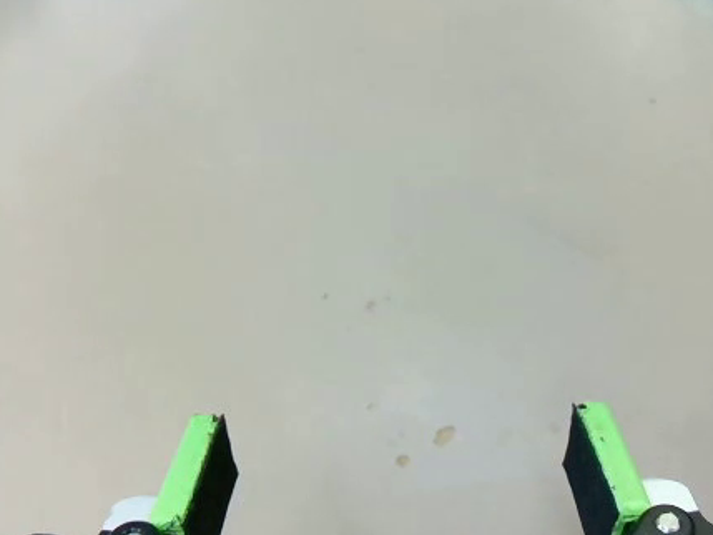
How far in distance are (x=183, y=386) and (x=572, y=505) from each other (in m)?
0.208

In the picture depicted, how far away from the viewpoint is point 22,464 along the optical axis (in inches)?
12.63

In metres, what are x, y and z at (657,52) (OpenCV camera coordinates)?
(0.196, -0.141, 0.346)

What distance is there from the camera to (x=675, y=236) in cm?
28.9

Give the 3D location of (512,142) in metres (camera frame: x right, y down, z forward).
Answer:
(0.090, -0.073, 0.340)

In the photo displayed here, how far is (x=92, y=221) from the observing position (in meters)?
0.394

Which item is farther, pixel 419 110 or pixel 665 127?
pixel 419 110

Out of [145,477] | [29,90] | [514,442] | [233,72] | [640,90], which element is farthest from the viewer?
[29,90]

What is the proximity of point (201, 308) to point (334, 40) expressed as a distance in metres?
0.214

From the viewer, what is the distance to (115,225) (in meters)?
0.386

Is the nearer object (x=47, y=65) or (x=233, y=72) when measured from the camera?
(x=233, y=72)

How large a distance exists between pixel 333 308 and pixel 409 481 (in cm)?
9.9

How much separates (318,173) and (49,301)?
0.200m

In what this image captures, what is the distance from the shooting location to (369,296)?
31.7cm

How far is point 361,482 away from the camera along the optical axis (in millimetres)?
273

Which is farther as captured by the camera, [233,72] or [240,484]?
[233,72]

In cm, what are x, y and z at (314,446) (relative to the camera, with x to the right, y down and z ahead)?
(-2.0, 8.7, 28.7)

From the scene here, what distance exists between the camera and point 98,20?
52.4 cm

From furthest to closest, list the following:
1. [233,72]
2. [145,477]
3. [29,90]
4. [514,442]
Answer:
[29,90], [233,72], [145,477], [514,442]

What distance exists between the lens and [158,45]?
0.472m

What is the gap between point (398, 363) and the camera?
0.972 ft

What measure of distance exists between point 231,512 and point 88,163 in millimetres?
284

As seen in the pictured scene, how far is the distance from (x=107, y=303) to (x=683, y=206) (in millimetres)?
343
